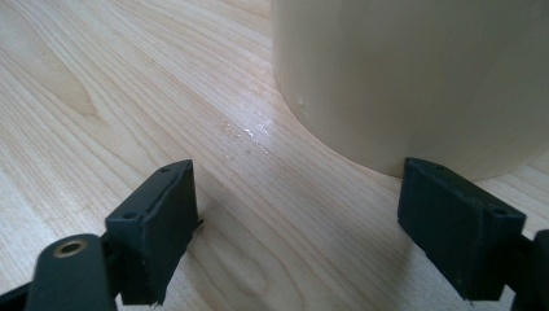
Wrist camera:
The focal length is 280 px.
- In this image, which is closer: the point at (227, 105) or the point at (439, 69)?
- the point at (439, 69)
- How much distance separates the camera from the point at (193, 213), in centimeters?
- 9.7 centimeters
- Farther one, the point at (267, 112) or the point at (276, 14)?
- the point at (267, 112)
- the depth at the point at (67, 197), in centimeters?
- 10.7 centimeters
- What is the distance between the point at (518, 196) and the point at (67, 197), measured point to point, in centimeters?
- 17.4 centimeters
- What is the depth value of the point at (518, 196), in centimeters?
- 10.8 centimeters
